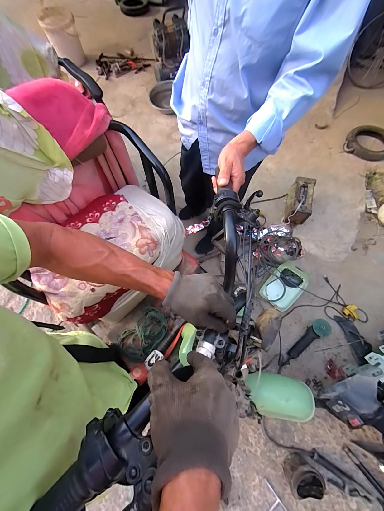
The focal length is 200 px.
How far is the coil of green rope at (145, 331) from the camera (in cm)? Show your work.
Endpoints: (164, 311), (123, 355)
True size ≈ 28.0 cm
Size in the image = sqrt((164 - 123)^2 + (355 - 311)^2) = 60 px
Depth = focal length * true size / size in the image = 200 * 28.0 / 60 = 93.3 cm
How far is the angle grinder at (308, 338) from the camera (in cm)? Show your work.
Endpoints: (281, 364), (331, 329)
True size ≈ 36.5 cm
Size in the image = sqrt((331 - 281)^2 + (364 - 329)^2) = 61 px
Depth = focal length * true size / size in the image = 200 * 36.5 / 61 = 119.7 cm
